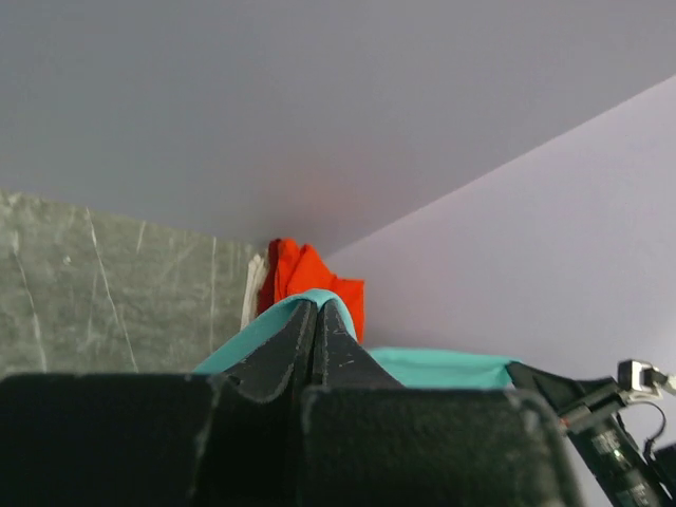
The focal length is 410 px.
Along the camera's viewing axis, the point at (x=521, y=20) is fifty-two centimetres out.
The difference in camera distance, the point at (x=23, y=271) minus the point at (x=379, y=370), is forty-one centimetres.
Looking through the camera, the point at (x=515, y=467) is about three centimetres away.
The point at (x=223, y=238) has a depth from the camera of eighty-two centimetres.
In this photo, of the point at (x=667, y=245) and the point at (x=55, y=110), the one closer to the camera is the point at (x=55, y=110).
